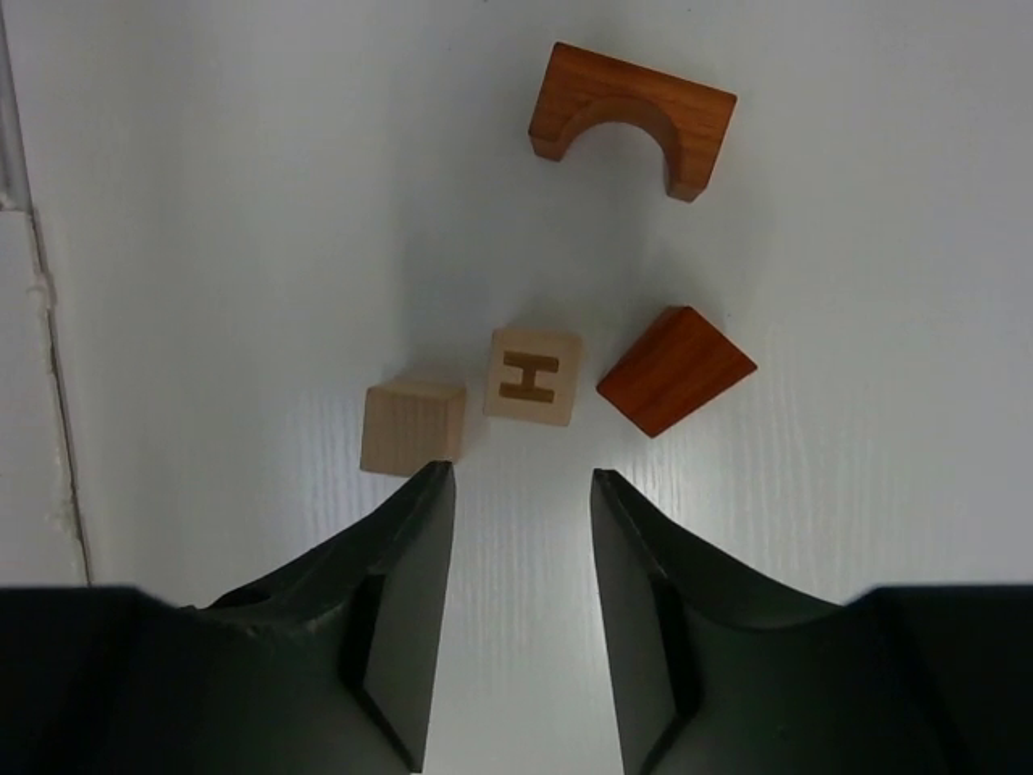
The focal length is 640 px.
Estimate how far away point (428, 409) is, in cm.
21.6
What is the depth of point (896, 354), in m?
0.226
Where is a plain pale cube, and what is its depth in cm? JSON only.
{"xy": [414, 427], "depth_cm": 21.7}
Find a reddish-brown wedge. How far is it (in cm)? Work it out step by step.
Position in the image: (677, 372)
Edges: (636, 340), (704, 402)
Span in pixels = sqrt((704 - 636)^2 + (402 - 340)^2) = 92 px
Actual span ≈ 3.1 cm
Depth = focal length * actual span / span in pixels = 640 * 3.1 / 92 = 21.6 cm
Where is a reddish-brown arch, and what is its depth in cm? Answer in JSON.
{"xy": [633, 118], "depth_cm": 21.6}
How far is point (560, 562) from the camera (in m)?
0.248
